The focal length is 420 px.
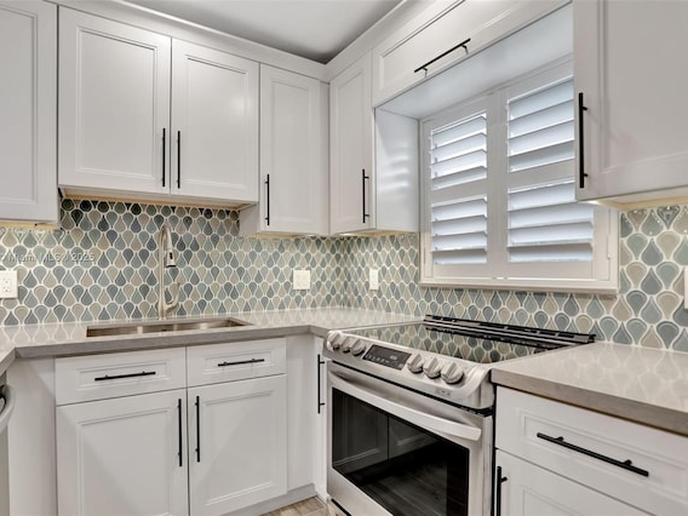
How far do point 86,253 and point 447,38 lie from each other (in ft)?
6.26

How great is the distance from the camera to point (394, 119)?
217 cm

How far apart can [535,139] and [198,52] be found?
1603 millimetres

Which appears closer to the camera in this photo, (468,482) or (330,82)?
(468,482)

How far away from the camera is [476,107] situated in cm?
196

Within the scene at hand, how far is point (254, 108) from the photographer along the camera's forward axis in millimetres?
2193

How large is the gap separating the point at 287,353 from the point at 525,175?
4.29 ft

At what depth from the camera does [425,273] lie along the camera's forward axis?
2.21m

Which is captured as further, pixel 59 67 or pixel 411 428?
pixel 59 67

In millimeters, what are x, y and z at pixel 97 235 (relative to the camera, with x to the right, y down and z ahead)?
(-1236, -112, 2048)

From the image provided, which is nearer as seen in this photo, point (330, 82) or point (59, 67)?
point (59, 67)

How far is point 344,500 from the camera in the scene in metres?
1.72

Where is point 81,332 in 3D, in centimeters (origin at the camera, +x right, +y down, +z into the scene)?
(-111, 31, 172)

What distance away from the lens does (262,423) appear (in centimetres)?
192

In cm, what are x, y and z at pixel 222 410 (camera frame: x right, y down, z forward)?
(-53, 67, 181)

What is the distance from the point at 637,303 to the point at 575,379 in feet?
1.97

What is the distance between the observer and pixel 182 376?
1720 mm

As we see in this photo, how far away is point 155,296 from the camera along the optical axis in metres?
2.17

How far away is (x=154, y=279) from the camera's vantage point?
7.14ft

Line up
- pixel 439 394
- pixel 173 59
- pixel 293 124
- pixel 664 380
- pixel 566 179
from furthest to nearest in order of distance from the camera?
1. pixel 293 124
2. pixel 173 59
3. pixel 566 179
4. pixel 439 394
5. pixel 664 380

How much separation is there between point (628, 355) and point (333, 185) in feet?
5.22

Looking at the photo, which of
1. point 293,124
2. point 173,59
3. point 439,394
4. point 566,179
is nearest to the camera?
point 439,394

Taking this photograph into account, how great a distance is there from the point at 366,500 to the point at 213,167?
1.63 meters
